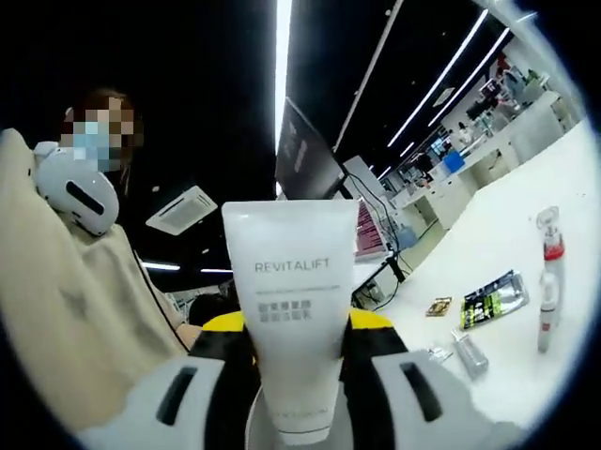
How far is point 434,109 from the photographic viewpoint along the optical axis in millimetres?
3972

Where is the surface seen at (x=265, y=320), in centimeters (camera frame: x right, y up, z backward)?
(-1.5, -4.3, -8.0)

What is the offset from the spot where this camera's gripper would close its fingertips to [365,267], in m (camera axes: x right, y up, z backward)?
(0.246, -0.112, -0.589)

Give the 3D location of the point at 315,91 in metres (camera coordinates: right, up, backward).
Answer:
(0.230, 1.881, -2.326)

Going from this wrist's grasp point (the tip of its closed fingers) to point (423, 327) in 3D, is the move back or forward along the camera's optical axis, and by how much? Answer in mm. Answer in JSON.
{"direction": "forward", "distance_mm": 213}

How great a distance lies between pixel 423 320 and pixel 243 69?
224.8 cm

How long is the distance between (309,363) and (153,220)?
2.921 meters

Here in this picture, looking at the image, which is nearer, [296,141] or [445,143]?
[296,141]

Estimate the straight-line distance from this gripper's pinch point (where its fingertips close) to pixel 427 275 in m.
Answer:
0.615

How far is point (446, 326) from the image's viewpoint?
11.04 inches

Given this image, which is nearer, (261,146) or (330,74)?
(330,74)

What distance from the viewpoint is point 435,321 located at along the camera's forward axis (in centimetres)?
32.8

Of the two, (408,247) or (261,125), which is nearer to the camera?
(261,125)

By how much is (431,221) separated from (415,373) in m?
4.261

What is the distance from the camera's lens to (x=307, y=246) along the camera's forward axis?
0.080m

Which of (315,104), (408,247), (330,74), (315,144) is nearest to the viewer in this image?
(315,144)

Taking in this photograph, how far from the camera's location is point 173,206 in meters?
2.271

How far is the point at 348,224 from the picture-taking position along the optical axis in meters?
0.081

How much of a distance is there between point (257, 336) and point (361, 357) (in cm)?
4.8

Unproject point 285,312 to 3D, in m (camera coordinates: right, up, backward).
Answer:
(-0.006, -0.039, -0.081)

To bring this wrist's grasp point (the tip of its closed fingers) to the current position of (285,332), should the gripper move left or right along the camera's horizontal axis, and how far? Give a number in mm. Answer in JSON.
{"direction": "left", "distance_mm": 17}

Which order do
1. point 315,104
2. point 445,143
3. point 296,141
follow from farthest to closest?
point 445,143, point 315,104, point 296,141

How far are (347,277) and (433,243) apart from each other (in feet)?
10.607

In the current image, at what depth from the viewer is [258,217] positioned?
79 mm

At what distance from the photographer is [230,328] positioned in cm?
8.3

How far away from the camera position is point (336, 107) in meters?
2.873

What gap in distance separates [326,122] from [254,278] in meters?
3.616
